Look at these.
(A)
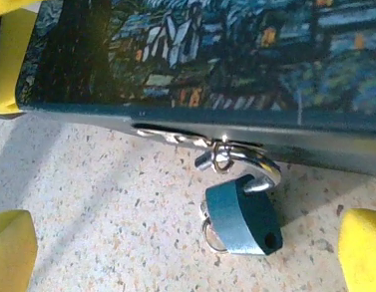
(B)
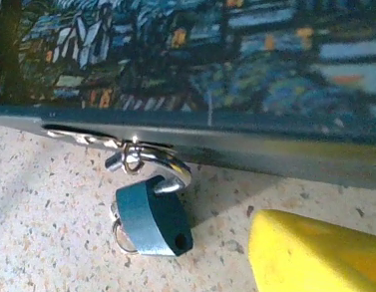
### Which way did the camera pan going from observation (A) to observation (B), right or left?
right

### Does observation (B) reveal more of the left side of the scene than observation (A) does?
no

